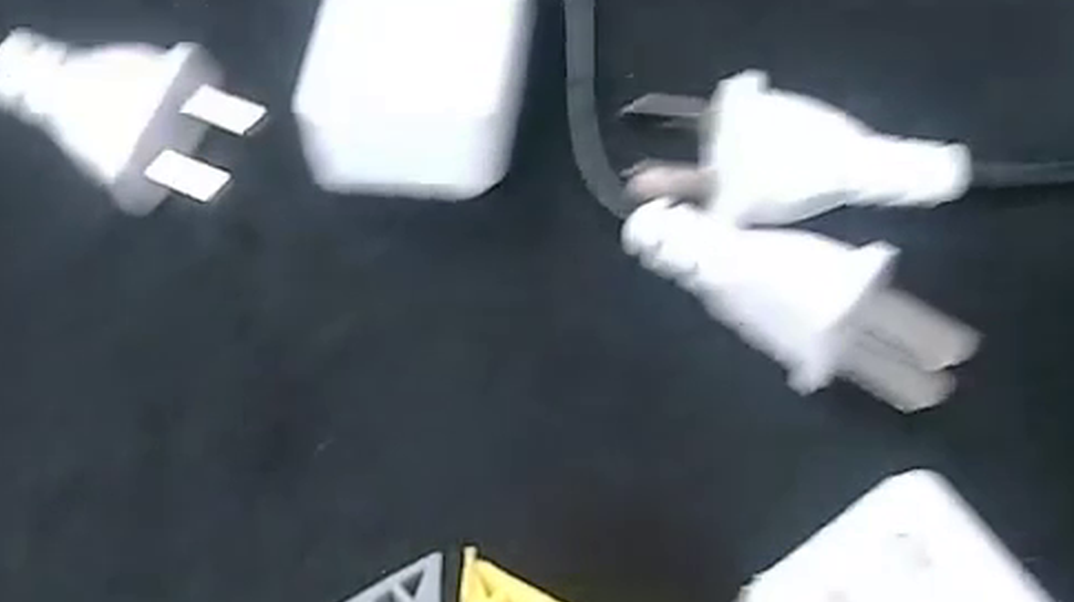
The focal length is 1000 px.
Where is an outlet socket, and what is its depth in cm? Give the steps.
Position in the image: (421, 38)
Opposite edges: (311, 36), (528, 53)
Size in the image = sqrt((528 - 311)**2 + (53 - 36)**2) = 218 px
Actual size ~ 3.4 cm
Distance = focal length * actual size / size in the image = 1000 * 3.4 / 218 = 15.6 cm
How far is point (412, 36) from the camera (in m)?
0.153
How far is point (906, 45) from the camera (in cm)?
17.2
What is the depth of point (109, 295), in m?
0.169
